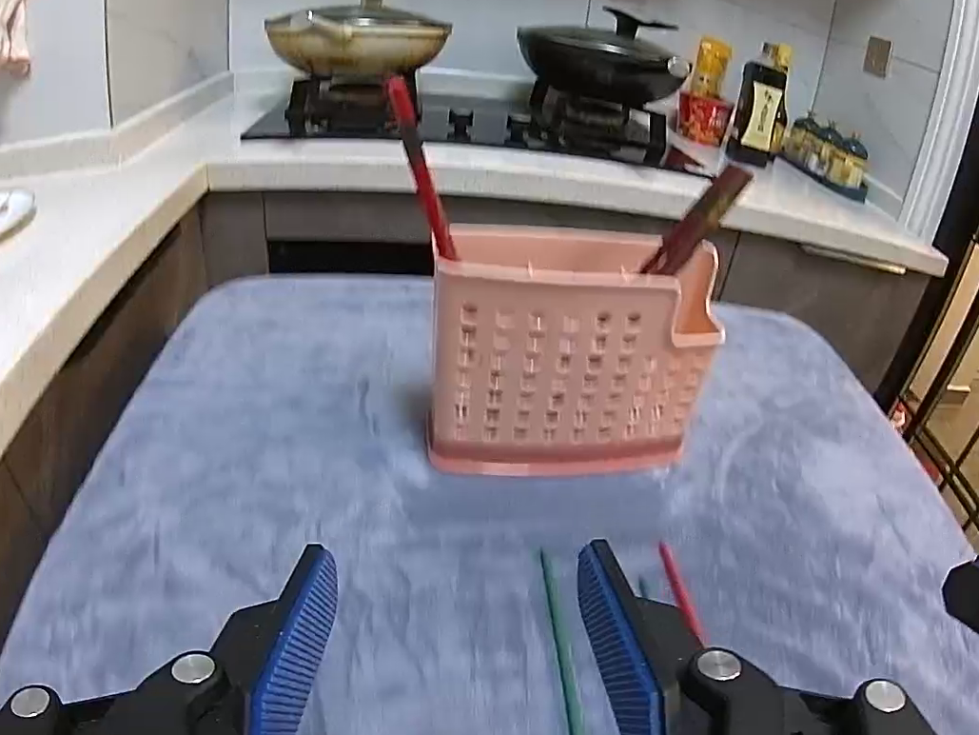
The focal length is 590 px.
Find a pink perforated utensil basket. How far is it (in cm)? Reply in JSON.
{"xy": [571, 364], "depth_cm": 33.6}
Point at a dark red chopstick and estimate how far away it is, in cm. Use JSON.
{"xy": [396, 89], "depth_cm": 24.6}
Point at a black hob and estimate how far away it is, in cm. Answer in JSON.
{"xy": [559, 123], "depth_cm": 92.1}
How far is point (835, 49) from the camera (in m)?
1.04
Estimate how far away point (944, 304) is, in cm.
90.6
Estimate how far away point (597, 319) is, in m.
0.32
